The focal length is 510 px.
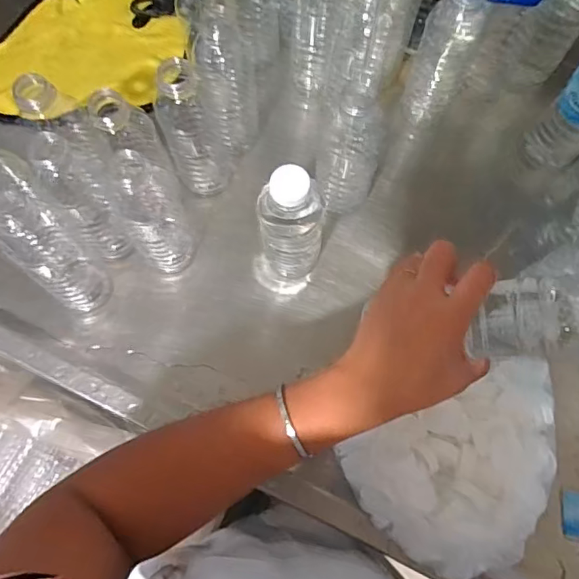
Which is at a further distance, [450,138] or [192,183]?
[450,138]

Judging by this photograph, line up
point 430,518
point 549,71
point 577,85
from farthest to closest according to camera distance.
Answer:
1. point 549,71
2. point 577,85
3. point 430,518

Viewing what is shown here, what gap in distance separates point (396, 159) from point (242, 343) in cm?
35.4

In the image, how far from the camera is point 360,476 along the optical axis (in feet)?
1.430

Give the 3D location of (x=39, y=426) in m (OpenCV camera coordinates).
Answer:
(-0.332, 0.182, 0.683)

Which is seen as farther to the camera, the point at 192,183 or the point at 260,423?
the point at 192,183

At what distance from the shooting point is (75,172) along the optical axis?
0.487 m

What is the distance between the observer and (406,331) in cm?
35.1

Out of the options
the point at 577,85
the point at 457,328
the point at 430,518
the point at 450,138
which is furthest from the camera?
the point at 450,138

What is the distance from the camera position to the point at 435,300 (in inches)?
13.65

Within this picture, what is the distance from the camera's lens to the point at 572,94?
19.44 inches

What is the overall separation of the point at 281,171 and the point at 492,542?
0.330m

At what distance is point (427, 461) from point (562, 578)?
16.8 centimetres

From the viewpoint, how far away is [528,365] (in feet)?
1.615

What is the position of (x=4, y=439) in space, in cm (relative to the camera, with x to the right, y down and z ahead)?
(-41.9, 22.1, 75.6)

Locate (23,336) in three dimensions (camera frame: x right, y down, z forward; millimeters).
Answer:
(-268, 47, 518)

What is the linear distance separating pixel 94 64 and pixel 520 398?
0.600 meters

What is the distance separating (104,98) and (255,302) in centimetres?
23.9

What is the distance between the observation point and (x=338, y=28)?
540mm

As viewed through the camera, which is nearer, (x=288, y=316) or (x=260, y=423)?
(x=260, y=423)

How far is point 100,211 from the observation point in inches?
20.50

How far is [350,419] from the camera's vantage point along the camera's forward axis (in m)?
0.355

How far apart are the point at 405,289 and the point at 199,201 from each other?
0.293 m
